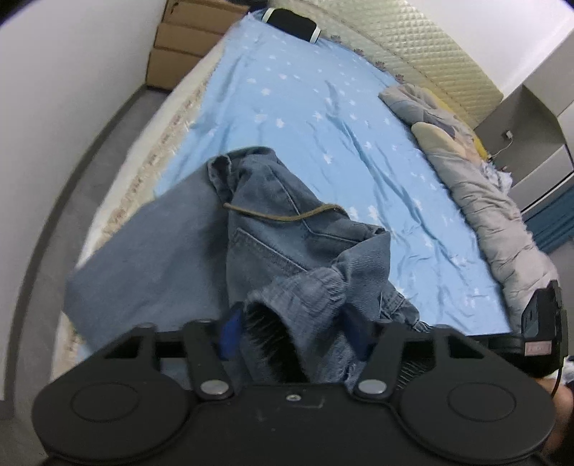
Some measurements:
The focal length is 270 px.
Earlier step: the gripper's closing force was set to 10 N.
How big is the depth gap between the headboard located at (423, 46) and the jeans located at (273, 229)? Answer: Measured from the camera, the headboard located at (423, 46) sits behind the jeans located at (273, 229) by 91.0 cm.
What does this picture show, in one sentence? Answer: It shows a black gripper in front of a rumpled pair of dark denim-like trousers on a bed with a light blue patterned sheet.
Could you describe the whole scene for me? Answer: A pair of dark blue-grey trousers lies crumpled on a bed covered with a light blue patterned sheet. A black gripper reaches in from the bottom of the view, and part of another black device shows at the right. Bunched-up fabric lies along the right side of the bed, and brown boxy shapes stand near its far end.
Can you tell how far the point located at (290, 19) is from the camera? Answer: Along the camera's viewing axis, the point located at (290, 19) is 91.0 cm out.
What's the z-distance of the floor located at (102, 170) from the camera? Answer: From the lens, the floor located at (102, 170) is about 80.1 cm away.
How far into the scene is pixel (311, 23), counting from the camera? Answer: From the lens, pixel (311, 23) is about 93.4 cm away.
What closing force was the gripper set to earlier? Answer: The gripper's closing force was set to 10 N.
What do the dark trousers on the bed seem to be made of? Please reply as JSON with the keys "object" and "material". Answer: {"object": "trousers", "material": "denim-like fabric"}
